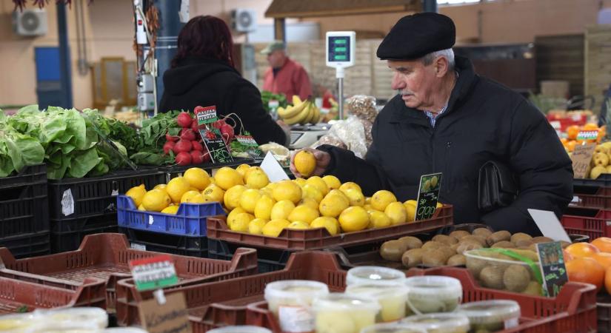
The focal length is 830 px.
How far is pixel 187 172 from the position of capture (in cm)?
335

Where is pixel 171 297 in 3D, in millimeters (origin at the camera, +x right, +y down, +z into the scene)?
(-296, 288, 1842)

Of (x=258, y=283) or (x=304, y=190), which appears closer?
(x=258, y=283)

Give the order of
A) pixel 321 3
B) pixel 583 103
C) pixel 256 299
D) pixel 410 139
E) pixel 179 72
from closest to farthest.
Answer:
pixel 256 299, pixel 410 139, pixel 179 72, pixel 321 3, pixel 583 103

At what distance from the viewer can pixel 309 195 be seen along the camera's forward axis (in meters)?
2.99

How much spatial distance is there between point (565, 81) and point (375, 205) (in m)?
11.4

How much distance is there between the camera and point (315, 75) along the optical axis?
474 inches

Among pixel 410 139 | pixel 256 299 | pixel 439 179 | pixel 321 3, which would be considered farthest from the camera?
pixel 321 3

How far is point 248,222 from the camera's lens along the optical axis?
281 cm

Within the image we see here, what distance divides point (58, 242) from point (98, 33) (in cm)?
1297

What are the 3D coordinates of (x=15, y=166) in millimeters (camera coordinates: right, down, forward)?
(-1069, 1, 3082)

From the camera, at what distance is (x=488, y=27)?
51.2 ft

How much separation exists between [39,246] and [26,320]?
1276mm

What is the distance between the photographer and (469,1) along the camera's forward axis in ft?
52.4

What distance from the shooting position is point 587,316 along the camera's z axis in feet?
6.80

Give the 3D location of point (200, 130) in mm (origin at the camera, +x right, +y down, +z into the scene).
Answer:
(-496, -169, 3938)

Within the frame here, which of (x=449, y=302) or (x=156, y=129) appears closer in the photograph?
(x=449, y=302)

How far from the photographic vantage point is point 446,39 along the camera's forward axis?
3.61m

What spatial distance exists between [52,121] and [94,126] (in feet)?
0.72

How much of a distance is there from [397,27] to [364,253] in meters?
1.23

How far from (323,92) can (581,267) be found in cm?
929

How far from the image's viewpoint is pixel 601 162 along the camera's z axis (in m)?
4.79

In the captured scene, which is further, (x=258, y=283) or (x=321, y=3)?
(x=321, y=3)
